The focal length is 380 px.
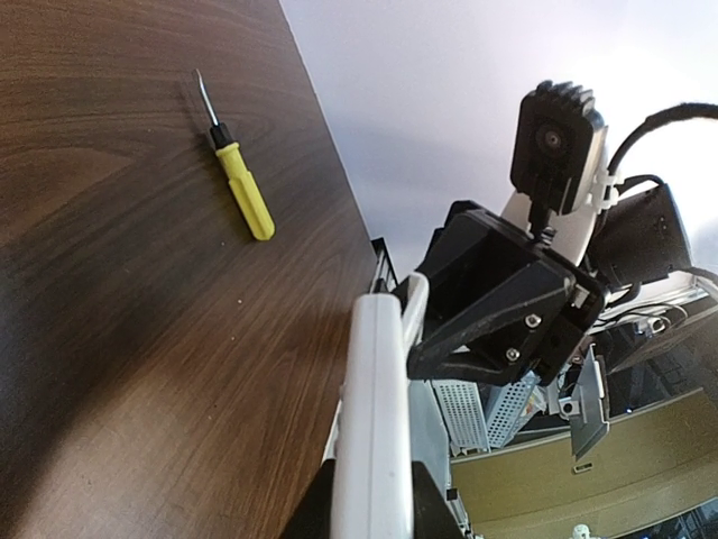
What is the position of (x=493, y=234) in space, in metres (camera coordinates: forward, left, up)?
(0.180, -0.062, 0.023)

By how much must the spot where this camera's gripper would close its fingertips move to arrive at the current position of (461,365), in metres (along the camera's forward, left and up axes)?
(0.065, -0.039, 0.016)

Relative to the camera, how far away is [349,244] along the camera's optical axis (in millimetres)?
549

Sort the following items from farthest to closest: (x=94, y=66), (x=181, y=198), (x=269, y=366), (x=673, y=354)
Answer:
(x=673, y=354), (x=269, y=366), (x=181, y=198), (x=94, y=66)

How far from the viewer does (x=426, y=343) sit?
13.5 centimetres

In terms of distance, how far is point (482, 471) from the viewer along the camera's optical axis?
99.10 inches

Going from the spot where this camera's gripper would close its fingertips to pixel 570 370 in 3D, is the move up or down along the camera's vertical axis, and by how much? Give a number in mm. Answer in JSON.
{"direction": "down", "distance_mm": 159}

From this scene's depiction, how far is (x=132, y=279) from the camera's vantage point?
6.52 inches

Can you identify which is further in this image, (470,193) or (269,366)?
(470,193)

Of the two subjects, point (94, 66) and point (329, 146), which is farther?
point (329, 146)

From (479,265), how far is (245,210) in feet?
0.607

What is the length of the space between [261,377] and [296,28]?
61.2cm

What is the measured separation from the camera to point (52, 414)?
104 millimetres

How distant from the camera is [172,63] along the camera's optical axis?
22.5 cm

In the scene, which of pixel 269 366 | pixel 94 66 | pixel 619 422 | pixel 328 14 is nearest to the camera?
pixel 94 66

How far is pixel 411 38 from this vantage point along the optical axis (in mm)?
567

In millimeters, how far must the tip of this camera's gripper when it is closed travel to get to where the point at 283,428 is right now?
188

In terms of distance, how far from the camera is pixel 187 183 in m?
0.226

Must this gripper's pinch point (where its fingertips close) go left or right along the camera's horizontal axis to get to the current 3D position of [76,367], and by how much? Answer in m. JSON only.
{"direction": "left", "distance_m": 0.122}

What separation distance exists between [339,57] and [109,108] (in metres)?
0.528

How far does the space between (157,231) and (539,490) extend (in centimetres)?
288.7

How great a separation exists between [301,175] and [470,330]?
34.8 cm

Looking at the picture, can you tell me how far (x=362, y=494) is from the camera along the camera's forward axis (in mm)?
65

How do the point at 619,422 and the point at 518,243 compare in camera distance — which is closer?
the point at 518,243

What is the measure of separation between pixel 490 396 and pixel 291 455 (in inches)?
31.51

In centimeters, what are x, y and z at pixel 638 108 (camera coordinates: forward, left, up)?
(54.5, -51.8, 33.0)

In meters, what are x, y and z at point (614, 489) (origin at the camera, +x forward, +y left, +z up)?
(2.010, -1.741, -1.478)
